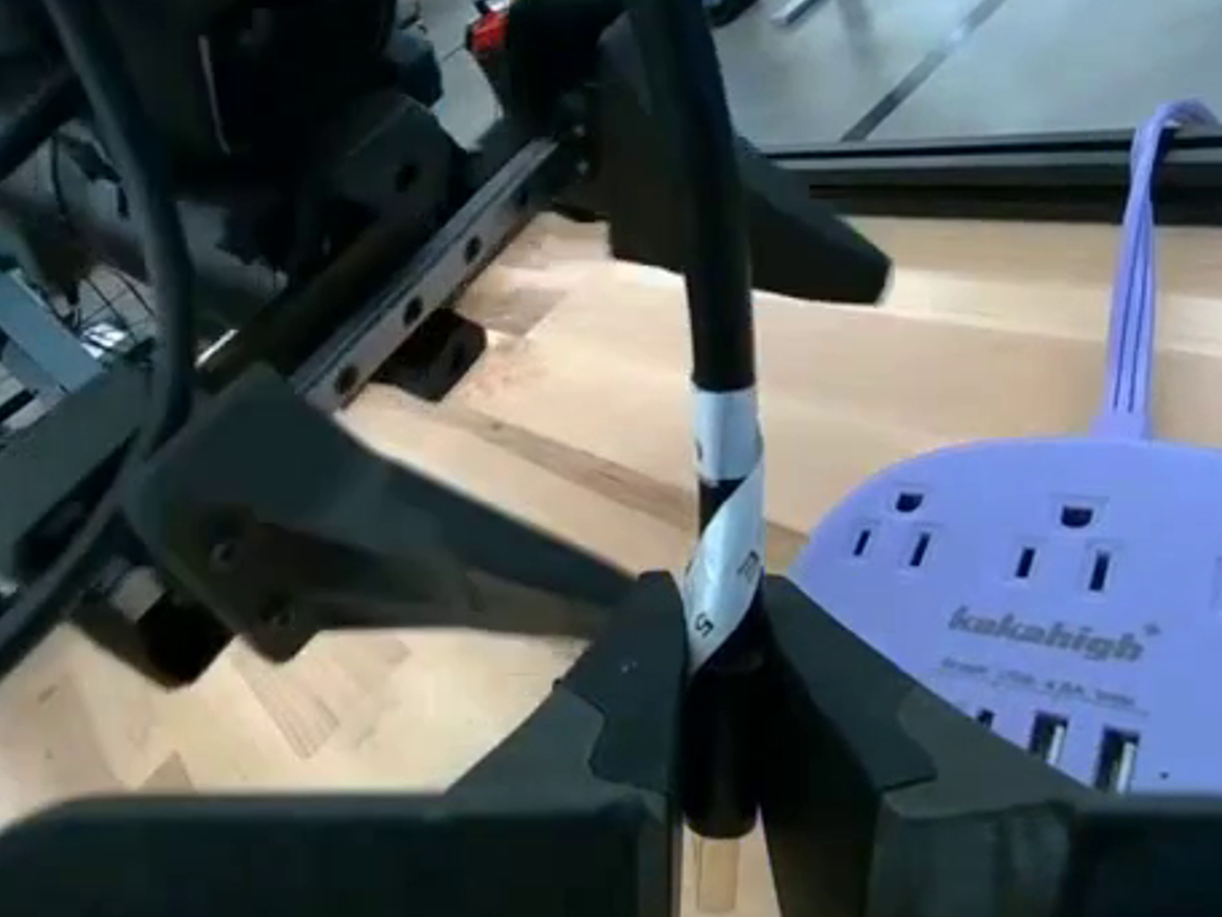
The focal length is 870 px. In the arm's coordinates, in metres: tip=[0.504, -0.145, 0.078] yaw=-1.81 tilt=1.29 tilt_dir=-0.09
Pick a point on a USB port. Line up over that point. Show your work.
USB port: pixel (1116, 760)
Where the gripper would land: (910, 898)
Error right in the picture ~ 0.040 m
Error up in the picture ~ 0.000 m
Picture right, in the arm's axes = (cos(yaw), sin(yaw)) = (cos(-1.81), sin(-1.81)) = (-0.237, -0.972)
Picture up, in the arm's axes = (-sin(yaw), cos(yaw)) = (0.972, -0.237)
Move = error right * picture right + error up * picture up = 0.040 * (-0.237, -0.972) + 0.000 * (0.972, -0.237) = (-0.009, -0.039) m
Target = tip + move = (0.504, -0.145) + (-0.009, -0.039) = (0.495, -0.184) m
Length of the move = sqrt((-0.009)**2 + (-0.039)**2) = 0.040 m
Lined up before the move (within 0.02 m)? 0.040 >= 0.02, so no
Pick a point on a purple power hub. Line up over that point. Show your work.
Purple power hub: pixel (1159, 601)
Where the gripper would land: (910, 898)
Error right in the picture ~ 0.058 m
Error up in the picture ~ 0.025 m
Picture right, in the arm's axes = (cos(yaw), sin(yaw)) = (cos(-1.81), sin(-1.81)) = (-0.237, -0.972)
Picture up, in the arm's axes = (-sin(yaw), cos(yaw)) = (0.972, -0.237)
Move = error right * picture right + error up * picture up = 0.058 * (-0.237, -0.972) + 0.025 * (0.972, -0.237) = (0.011, -0.062) m
Target = tip + move = (0.504, -0.145) + (0.011, -0.062) = (0.515, -0.207) m
Length of the move = sqrt(0.011**2 + (-0.062)**2) = 0.063 m
Lined up before the move (within 0.02 m)? 0.063 >= 0.02, so no
